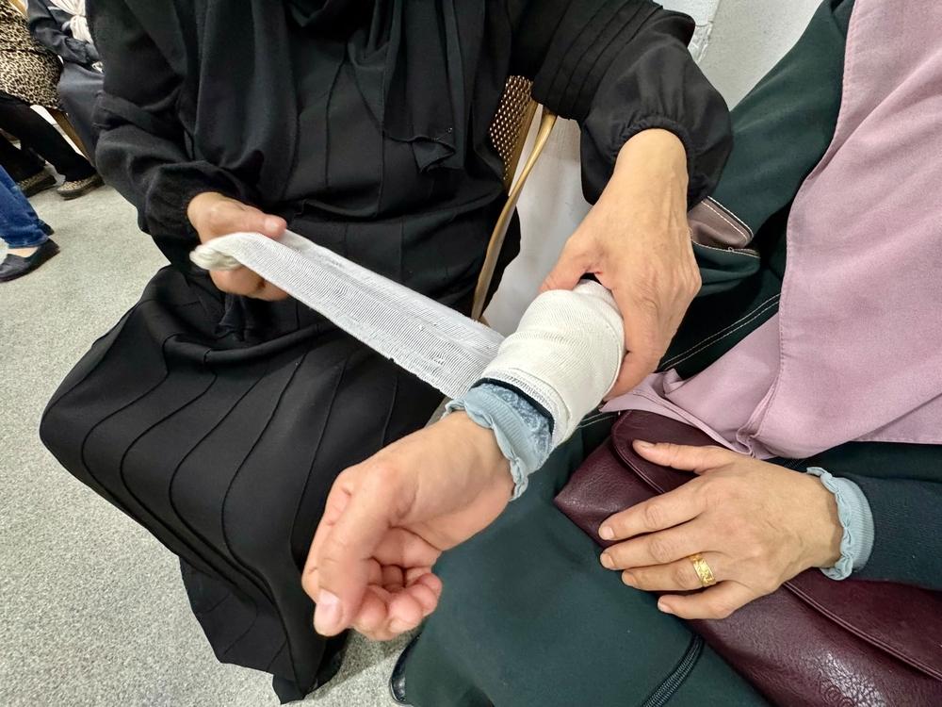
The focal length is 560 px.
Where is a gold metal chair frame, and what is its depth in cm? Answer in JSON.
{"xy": [511, 154], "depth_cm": 73.0}
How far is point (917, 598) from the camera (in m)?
0.437
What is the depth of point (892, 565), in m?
0.427
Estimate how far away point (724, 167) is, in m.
0.556
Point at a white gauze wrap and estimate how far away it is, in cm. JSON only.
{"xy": [439, 333], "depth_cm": 49.1}
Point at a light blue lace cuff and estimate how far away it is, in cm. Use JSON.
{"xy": [510, 428], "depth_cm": 37.5}
